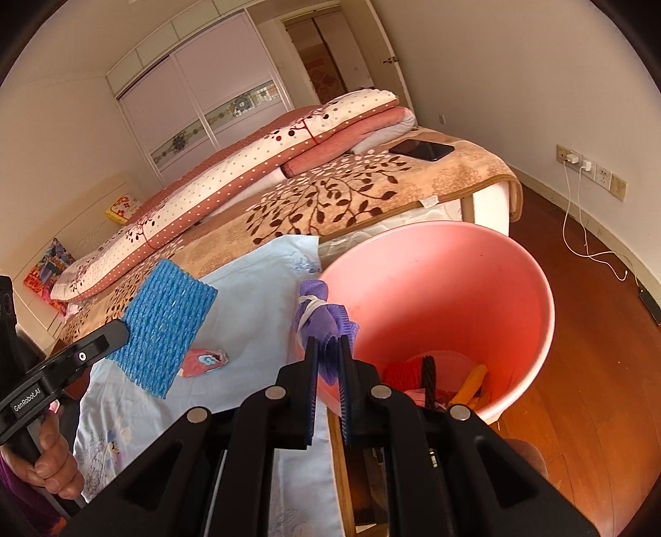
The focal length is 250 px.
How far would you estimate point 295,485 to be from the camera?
0.459 feet

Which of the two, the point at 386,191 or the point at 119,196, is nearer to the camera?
the point at 386,191

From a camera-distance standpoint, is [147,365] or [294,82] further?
[294,82]

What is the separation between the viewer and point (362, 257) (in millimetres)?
285

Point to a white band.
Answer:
[312,303]

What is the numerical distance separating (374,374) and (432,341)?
307 millimetres

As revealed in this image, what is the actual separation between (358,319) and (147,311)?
0.233 meters

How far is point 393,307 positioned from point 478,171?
1.006 ft

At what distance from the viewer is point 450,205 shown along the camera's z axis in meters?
0.443

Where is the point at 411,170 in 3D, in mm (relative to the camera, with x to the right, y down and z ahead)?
(155, -206, 426)

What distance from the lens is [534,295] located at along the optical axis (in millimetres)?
159

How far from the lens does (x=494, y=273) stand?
227 mm

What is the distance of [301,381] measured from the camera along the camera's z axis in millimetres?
86

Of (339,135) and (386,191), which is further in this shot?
(339,135)

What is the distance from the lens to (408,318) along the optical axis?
0.340 meters

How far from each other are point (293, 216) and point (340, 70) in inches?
132.96

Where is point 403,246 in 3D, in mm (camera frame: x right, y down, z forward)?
(88, -40, 286)

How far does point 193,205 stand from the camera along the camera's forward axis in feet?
2.066
